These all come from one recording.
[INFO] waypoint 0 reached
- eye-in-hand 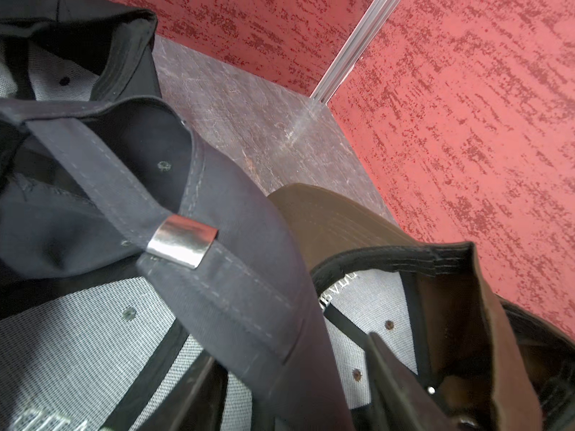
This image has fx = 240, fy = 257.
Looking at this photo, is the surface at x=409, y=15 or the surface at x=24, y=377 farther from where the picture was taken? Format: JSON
{"result": "surface at x=409, y=15"}
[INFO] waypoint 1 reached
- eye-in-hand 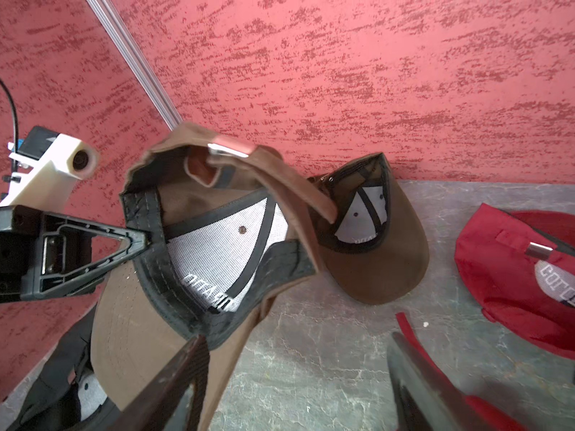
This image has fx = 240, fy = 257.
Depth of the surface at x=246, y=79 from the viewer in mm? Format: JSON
{"result_mm": 530}
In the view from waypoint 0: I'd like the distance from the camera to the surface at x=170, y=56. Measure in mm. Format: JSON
{"result_mm": 367}
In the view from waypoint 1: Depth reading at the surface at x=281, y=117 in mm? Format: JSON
{"result_mm": 558}
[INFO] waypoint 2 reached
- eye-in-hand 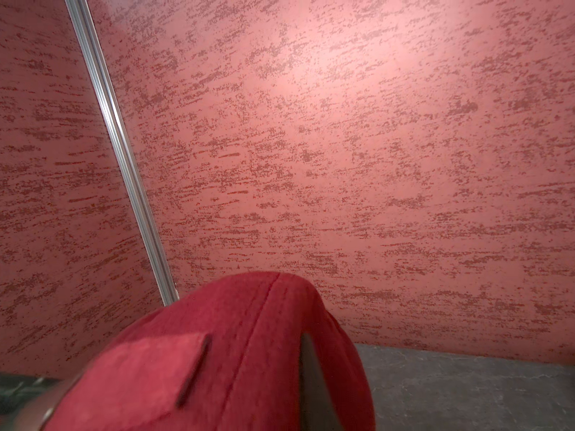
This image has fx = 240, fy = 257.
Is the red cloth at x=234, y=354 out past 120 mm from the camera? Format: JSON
{"result": false}
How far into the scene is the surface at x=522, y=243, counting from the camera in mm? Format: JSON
{"result_mm": 404}
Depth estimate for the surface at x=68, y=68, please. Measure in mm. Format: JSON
{"result_mm": 629}
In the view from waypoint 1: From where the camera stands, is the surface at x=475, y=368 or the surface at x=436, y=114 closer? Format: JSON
{"result": "surface at x=475, y=368"}
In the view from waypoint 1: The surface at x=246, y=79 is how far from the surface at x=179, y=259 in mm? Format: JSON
{"result_mm": 434}
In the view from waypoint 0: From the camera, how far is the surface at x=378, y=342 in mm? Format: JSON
{"result_mm": 87}
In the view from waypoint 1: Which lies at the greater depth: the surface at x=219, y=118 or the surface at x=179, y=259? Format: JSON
{"result": "surface at x=219, y=118"}
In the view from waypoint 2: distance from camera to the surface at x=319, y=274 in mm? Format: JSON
{"result_mm": 588}
